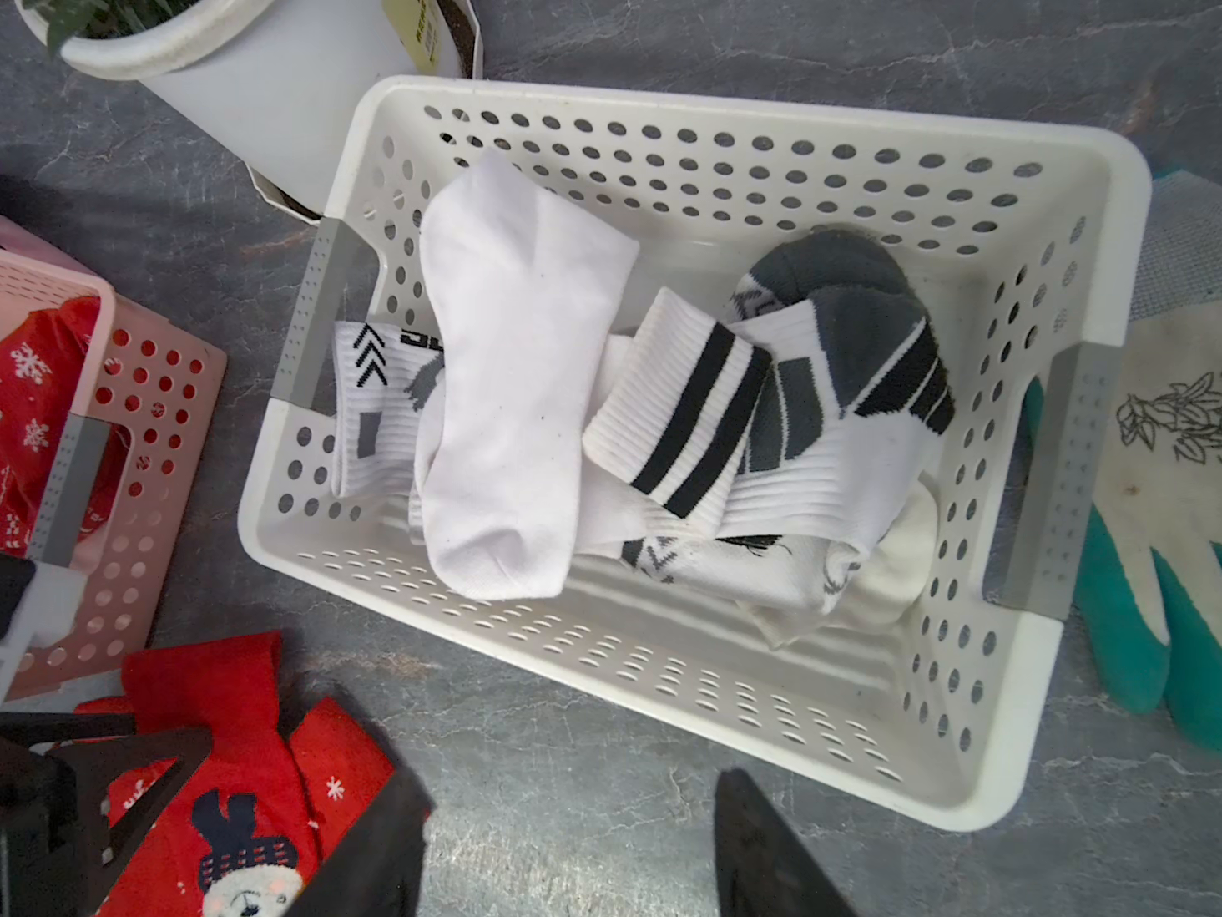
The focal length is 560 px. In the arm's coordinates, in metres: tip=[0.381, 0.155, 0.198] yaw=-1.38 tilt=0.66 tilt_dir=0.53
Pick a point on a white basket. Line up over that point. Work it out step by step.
White basket: at (1007, 210)
Spot straight below the gripper: (639, 695)
Gap right in the image ≈ 0.135 m
Gap up in the image ≈ 0.162 m
Image right, in the arm's axes = (cos(yaw), sin(yaw)) = (cos(-1.38), sin(-1.38)) = (0.190, -0.982)
Image up, in the arm's axes = (-sin(yaw), cos(yaw)) = (0.982, 0.190)
Move = gap right × image right + gap up × image up = 0.135 × (0.190, -0.982) + 0.162 × (0.982, 0.190) = (0.185, -0.102) m
New position = tip + move = (0.381, 0.155) + (0.185, -0.102) = (0.566, 0.053) m
Length of the move = √(0.185² + (-0.102)²) = 0.211 m
Already lined up (within 0.02 m)? 0.211 ≥ 0.02, so no
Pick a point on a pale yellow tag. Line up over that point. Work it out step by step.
Pale yellow tag: at (417, 39)
Spot straight below the gripper: (639, 695)
Gap right in the image ≈ -0.107 m
Gap up in the image ≈ 0.280 m
Image right, in the arm's axes = (cos(yaw), sin(yaw)) = (cos(-1.38), sin(-1.38)) = (0.190, -0.982)
Image up, in the arm's axes = (-sin(yaw), cos(yaw)) = (0.982, 0.190)
Move = gap right × image right + gap up × image up = -0.107 × (0.190, -0.982) + 0.280 × (0.982, 0.190) = (0.255, 0.158) m
New position = tip + move = (0.381, 0.155) + (0.255, 0.158) = (0.636, 0.313) m
Length of the move = √(0.255² + 0.158²) = 0.300 m
Already lined up (within 0.02 m)? 0.300 ≥ 0.02, so no
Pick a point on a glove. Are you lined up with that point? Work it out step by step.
Glove: at (1219, 579)
Spot straight below the gripper: (639, 695)
Gap right in the image ≈ 0.201 m
Gap up in the image ≈ 0.038 m
Image right, in the arm's axes = (cos(yaw), sin(yaw)) = (cos(-1.38), sin(-1.38)) = (0.190, -0.982)
Image up, in the arm's axes = (-sin(yaw), cos(yaw)) = (0.982, 0.190)
Move = gap right × image right + gap up × image up = 0.201 × (0.190, -0.982) + 0.038 × (0.982, 0.190) = (0.076, -0.190) m
New position = tip + move = (0.381, 0.155) + (0.076, -0.190) = (0.457, -0.035) m
Length of the move = √(0.076² + (-0.190)²) = 0.205 m
Lined up (within 0.02 m)? 0.205 ≥ 0.02, so no
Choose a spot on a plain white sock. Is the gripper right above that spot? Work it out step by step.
Plain white sock: at (522, 265)
Spot straight below the gripper: (639, 695)
Gap right in the image ≈ -0.047 m
Gap up in the image ≈ 0.156 m
Image right, in the arm's axes = (cos(yaw), sin(yaw)) = (cos(-1.38), sin(-1.38)) = (0.190, -0.982)
Image up, in the arm's axes = (-sin(yaw), cos(yaw)) = (0.982, 0.190)
Move = gap right × image right + gap up × image up = -0.047 × (0.190, -0.982) + 0.156 × (0.982, 0.190) = (0.144, 0.076) m
New position = tip + move = (0.381, 0.155) + (0.144, 0.076) = (0.525, 0.231) m
Length of the move = √(0.144² + 0.076²) = 0.163 m
Lined up (within 0.02 m)? 0.163 ≥ 0.02, so no
